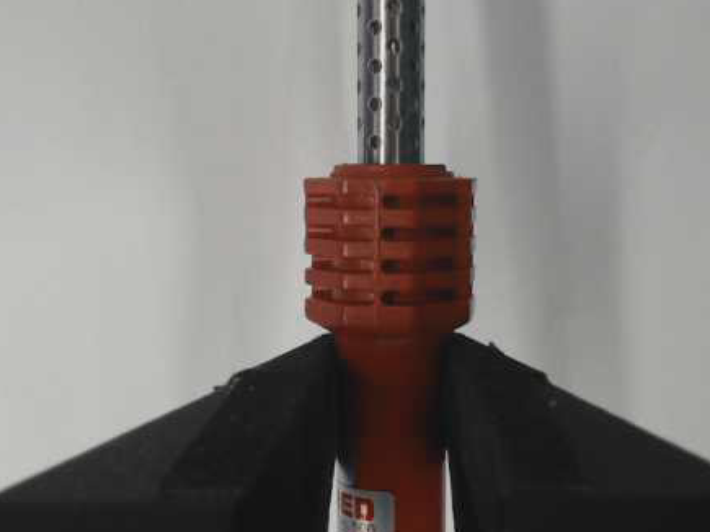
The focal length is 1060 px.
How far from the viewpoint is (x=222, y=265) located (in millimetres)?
211

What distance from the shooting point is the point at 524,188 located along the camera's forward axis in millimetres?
214

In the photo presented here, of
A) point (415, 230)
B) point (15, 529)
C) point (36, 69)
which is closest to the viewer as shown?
point (15, 529)

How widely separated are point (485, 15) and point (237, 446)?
0.13m

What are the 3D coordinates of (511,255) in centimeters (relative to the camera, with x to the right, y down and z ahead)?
(3.2, -0.2, 21.8)

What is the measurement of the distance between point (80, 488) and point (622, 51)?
6.09 inches

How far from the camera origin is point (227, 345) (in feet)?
0.71

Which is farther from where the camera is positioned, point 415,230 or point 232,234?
point 232,234

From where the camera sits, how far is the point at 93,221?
8.07 inches

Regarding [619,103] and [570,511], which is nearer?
[570,511]

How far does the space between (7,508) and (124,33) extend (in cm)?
13.0

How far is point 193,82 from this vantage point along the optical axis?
7.82 inches

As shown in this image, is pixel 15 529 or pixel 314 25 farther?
pixel 314 25

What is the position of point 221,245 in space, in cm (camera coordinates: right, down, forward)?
(-2.6, -0.4, 21.0)

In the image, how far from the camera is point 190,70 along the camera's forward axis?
0.649 ft

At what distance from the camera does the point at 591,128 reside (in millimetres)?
211

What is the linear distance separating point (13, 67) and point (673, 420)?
0.512 feet

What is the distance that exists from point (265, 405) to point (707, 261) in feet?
0.47

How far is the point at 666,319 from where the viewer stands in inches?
8.96

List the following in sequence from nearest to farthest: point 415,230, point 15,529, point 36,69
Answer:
point 15,529, point 415,230, point 36,69

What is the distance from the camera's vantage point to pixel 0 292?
0.21 m

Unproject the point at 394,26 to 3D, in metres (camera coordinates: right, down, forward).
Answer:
(0.006, -0.034, 0.152)

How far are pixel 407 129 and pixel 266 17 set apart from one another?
5.5 centimetres
